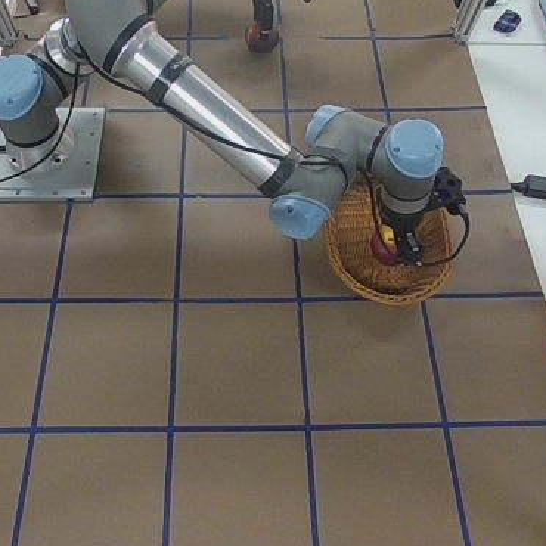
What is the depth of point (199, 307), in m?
1.057
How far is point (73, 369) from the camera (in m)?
1.001
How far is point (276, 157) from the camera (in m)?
0.732
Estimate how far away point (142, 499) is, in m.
0.893
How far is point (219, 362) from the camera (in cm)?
100.5
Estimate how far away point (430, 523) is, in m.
0.872
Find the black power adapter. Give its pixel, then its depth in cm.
(543, 188), 125.5 cm
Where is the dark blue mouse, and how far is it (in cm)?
(509, 21), 153.3 cm
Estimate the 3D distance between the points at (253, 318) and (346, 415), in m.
0.241
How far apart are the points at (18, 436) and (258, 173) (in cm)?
63.2
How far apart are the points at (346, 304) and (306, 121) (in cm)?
45.5
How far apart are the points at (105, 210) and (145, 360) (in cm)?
34.3
